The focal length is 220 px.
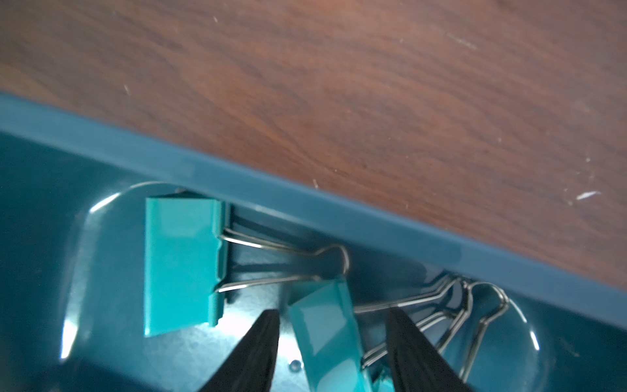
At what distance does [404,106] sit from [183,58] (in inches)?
4.18

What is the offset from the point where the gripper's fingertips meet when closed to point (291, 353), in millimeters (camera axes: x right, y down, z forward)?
(-18, 20, 12)

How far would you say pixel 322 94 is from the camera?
0.342 feet

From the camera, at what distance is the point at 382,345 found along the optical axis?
0.106m

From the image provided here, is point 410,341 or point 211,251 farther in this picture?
point 211,251

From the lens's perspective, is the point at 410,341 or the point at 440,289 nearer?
the point at 410,341

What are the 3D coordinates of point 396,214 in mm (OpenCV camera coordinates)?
(38, 8, 107)

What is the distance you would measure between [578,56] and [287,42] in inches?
5.47

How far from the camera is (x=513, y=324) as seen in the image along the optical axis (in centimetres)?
10.7

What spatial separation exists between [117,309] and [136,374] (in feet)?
0.102

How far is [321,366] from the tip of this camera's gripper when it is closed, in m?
0.020

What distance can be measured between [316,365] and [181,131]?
0.118 m

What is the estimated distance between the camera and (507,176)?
0.351 feet

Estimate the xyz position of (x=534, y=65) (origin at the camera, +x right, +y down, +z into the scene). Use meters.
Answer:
(0.104, -0.058, 0.105)

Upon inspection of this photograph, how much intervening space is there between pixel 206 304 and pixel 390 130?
0.369ft

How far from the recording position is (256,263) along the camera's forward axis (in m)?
0.104

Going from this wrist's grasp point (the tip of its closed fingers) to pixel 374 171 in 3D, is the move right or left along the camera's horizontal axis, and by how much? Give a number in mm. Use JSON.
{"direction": "right", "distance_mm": 22}

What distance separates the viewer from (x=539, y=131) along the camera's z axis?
0.348ft

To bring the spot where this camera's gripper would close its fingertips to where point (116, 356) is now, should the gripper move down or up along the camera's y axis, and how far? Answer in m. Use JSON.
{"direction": "down", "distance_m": 0.021}

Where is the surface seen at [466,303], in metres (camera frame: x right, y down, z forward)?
(0.072, 0.049, 0.107)

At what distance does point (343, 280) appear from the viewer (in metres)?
0.103

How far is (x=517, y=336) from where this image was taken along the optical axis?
4.22 inches

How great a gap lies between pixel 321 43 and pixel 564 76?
0.118m

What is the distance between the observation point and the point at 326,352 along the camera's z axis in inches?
3.88

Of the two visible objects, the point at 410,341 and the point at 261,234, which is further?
the point at 261,234
